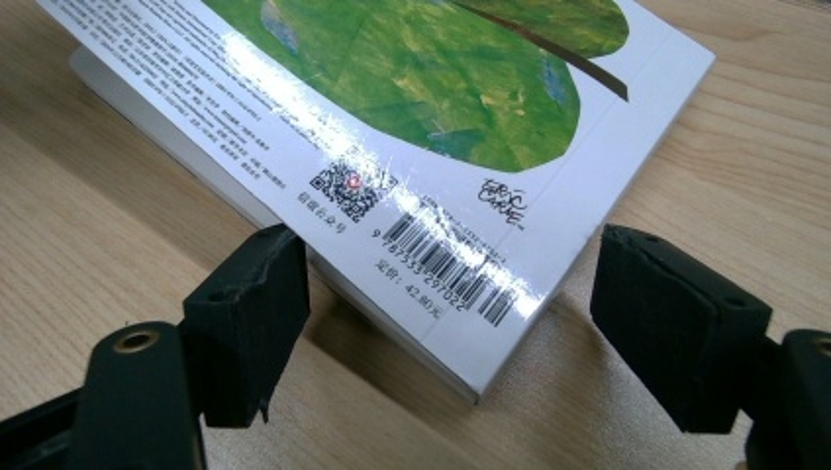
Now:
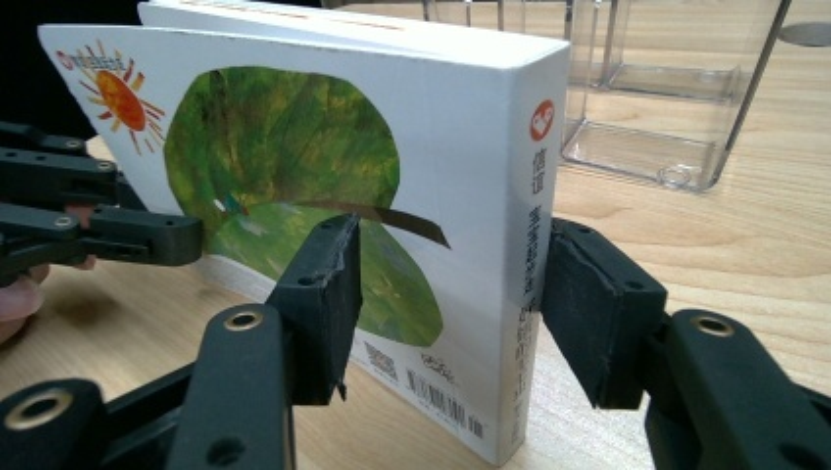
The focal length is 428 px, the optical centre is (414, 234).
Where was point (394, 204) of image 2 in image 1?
moved
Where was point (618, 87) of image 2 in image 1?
out of view
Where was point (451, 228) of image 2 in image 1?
moved
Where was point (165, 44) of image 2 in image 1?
out of view
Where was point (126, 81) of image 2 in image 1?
out of view
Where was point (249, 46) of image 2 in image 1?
out of view
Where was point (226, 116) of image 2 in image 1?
out of view
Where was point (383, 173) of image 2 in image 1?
moved
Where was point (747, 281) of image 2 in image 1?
out of view
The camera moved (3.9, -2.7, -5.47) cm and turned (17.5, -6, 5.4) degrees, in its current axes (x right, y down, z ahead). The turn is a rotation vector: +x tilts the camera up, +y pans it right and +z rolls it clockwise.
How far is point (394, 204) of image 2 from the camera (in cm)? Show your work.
Same point in image 1: it moved, so can't triangulate
Depth ~ 9.1 cm
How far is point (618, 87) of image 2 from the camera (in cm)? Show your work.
Same point in image 1: out of view, so can't triangulate
Depth ~ 30.9 cm
